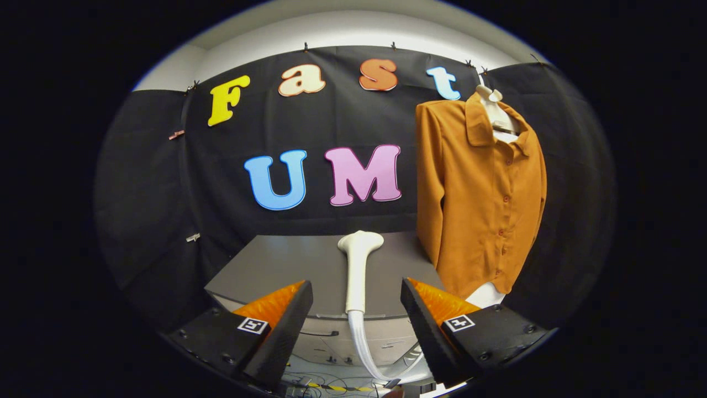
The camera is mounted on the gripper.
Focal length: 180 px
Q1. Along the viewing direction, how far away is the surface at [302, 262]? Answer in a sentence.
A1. In camera coordinates, the surface at [302, 262] has a depth of 41.8 cm.

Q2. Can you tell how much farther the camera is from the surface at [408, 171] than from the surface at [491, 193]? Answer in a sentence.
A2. Measured from the camera, the surface at [408, 171] sits behind the surface at [491, 193] by 56.6 cm.

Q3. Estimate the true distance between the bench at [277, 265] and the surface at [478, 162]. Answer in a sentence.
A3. As the crow flies, the bench at [277, 265] to the surface at [478, 162] is 55.0 cm.

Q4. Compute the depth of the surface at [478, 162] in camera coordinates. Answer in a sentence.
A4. The range from the camera to the surface at [478, 162] is 32.0 cm.

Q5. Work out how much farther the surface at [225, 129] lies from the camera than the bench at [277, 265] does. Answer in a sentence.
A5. The offset in depth of the surface at [225, 129] relative to the bench at [277, 265] is 29.2 cm.

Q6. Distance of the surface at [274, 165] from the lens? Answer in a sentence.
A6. The depth of the surface at [274, 165] is 80.8 cm.

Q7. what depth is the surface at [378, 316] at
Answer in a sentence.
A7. From the look of it, the surface at [378, 316] is 25.2 cm from the camera.

